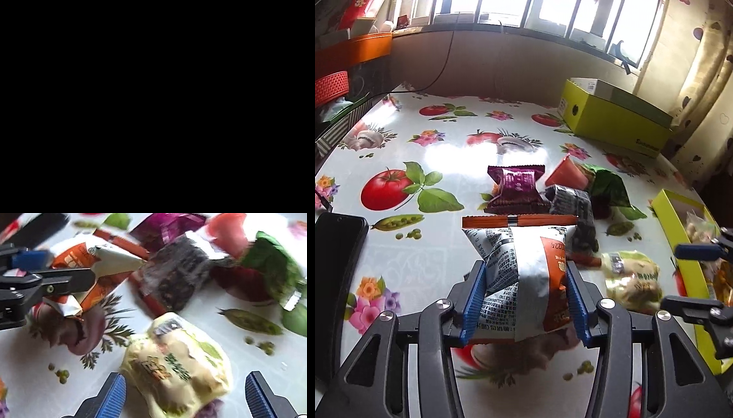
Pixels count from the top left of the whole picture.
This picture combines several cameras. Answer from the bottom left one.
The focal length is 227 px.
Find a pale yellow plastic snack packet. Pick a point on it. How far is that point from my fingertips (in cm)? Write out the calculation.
Where the fingertips would meet: pixel (186, 379), depth ≈ 12.9 cm
Pale yellow plastic snack packet: pixel (178, 371), depth ≈ 14.1 cm
Forward = object depth - fingertip depth = 14.1 - 12.9 = 1.2 cm
Right of the fingertips ≈ -0.5 cm
Down from the fingertips ≈ -0.2 cm
Total distance = √(forward² + right² + down²) = √(1.2² + (-0.5)² + (-0.2)²) = 1.3 cm
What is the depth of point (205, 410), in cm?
14.8
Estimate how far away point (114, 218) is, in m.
0.272
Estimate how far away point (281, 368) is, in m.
0.161
